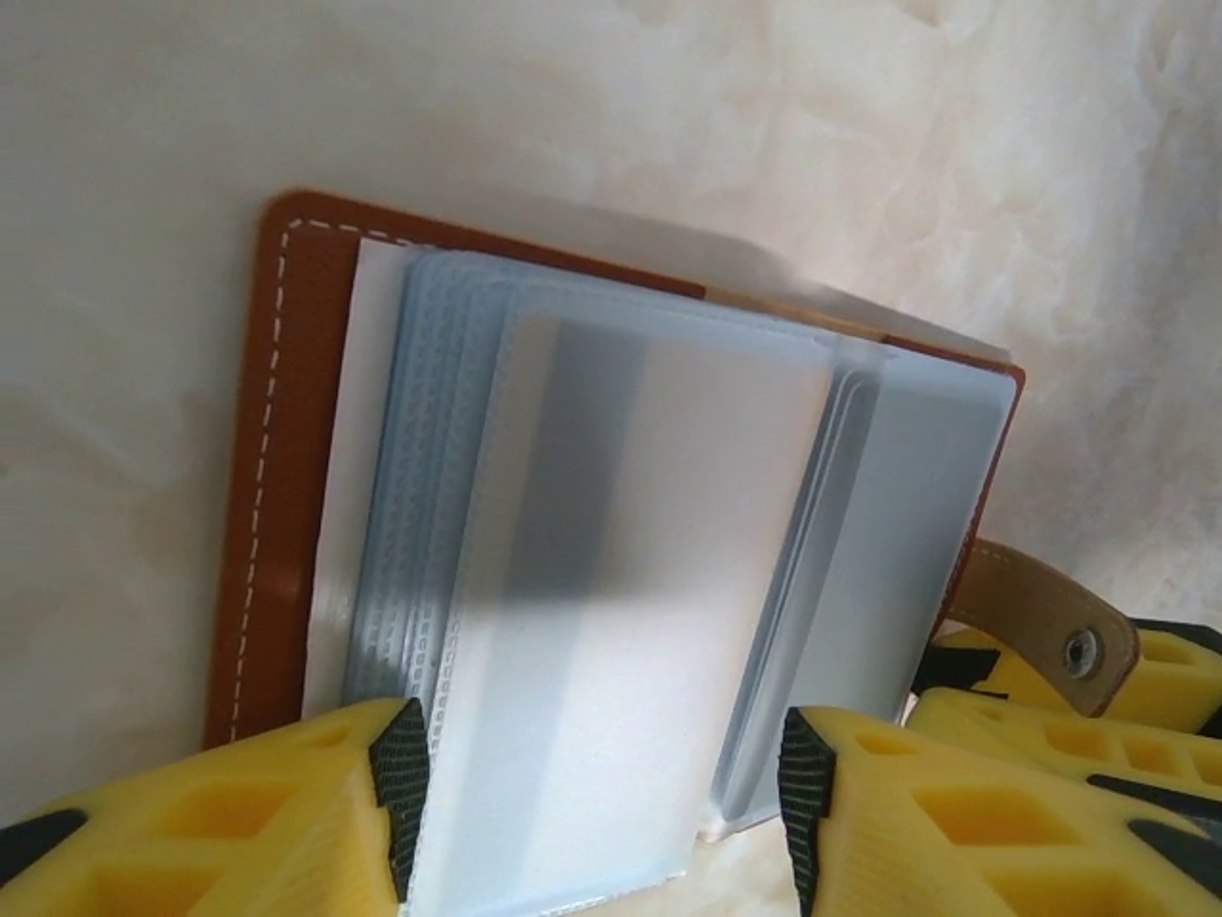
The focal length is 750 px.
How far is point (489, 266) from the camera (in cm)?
8.4
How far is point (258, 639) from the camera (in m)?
0.088
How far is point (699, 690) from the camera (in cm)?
12.1
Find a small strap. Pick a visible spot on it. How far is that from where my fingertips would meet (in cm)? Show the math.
Where the fingertips would meet: pixel (604, 739), depth ≈ 9.4 cm
Small strap: pixel (1012, 597), depth ≈ 16.5 cm
Ahead = object depth - fingertip depth = 16.5 - 9.4 = 7.1 cm
Right of the fingertips ≈ 9.1 cm
Down from the fingertips ≈ -0.5 cm
Straight-line distance = sqrt(ahead^2 + right^2 + down^2) = sqrt(7.1^2 + 9.1^2 + (-0.5)^2) = 11.6 cm
